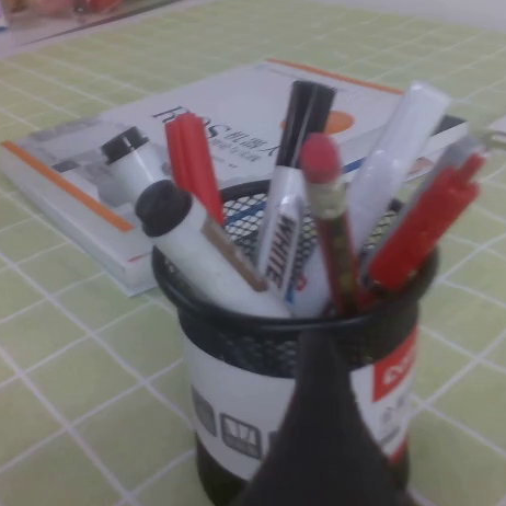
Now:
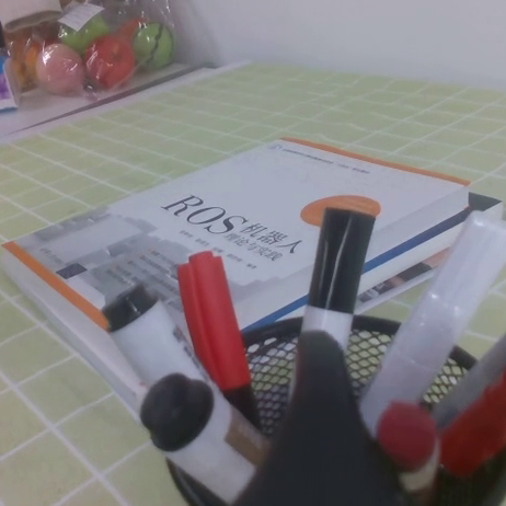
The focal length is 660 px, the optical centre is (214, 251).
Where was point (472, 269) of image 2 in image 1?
[410, 127]
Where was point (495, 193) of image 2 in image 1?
[462, 114]
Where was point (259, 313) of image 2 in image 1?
hidden
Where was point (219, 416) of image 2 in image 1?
[196, 212]
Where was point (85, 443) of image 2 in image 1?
[79, 309]
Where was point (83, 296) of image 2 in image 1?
[77, 186]
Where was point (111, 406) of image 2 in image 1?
[101, 282]
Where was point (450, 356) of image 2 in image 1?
[388, 208]
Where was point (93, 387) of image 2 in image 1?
[85, 267]
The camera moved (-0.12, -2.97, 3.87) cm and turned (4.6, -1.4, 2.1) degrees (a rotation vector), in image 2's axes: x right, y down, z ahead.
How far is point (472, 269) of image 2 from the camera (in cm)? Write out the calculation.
Same point in image 1: (410, 127)
Lens distortion: small
With the camera's turn undone = (410, 127) rotated by (-4.6, 1.4, -2.1) degrees = (421, 173)
Disparity in y = 173 - 269 = -96 px
Pixels from centre = 173 - 251 = -78 px
Depth = (focal length × move down - pixels from centre × move ahead) / disparity = (660 × (-2.97) - (-78) × 3.87) / (-96) = (-1960.2 - (-301.86)) / (-96) = -1658.34 / (-96) = 17.3 cm
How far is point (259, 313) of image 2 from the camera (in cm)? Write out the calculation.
Same point in image 1: hidden, so can't triangulate
Depth by eye ≈ 35.4 cm
